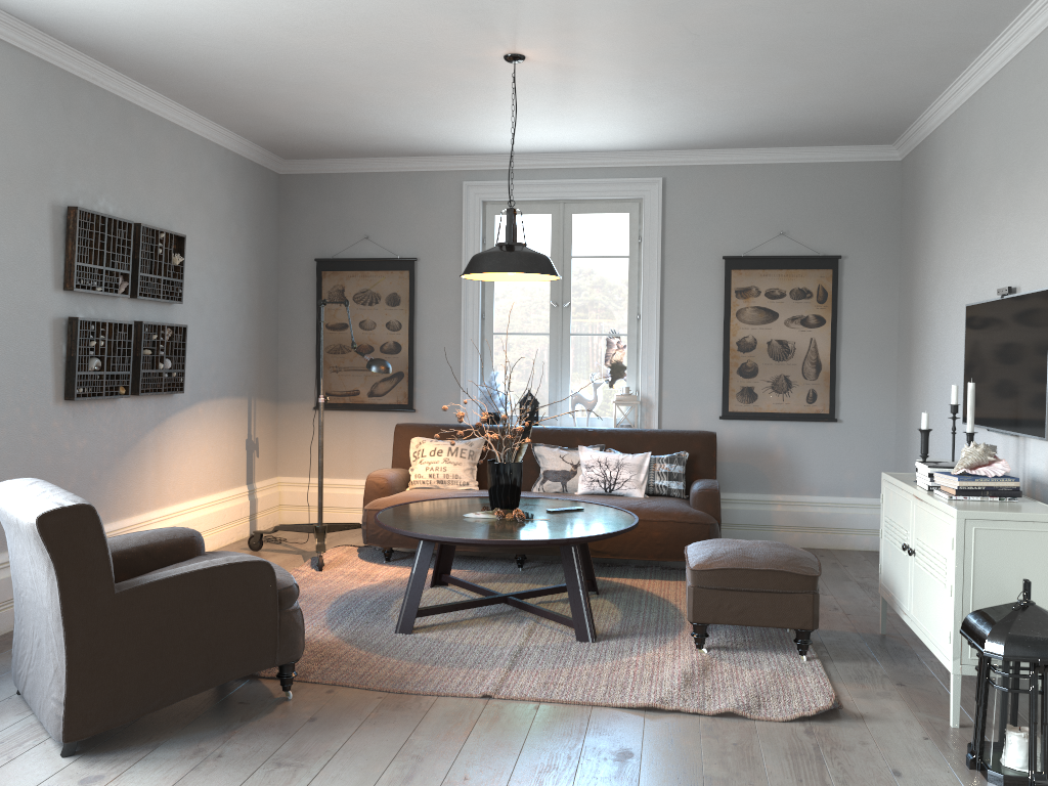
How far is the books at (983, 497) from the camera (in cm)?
346.8
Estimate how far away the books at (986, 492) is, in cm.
345.8
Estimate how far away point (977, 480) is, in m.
3.444
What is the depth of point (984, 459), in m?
3.399
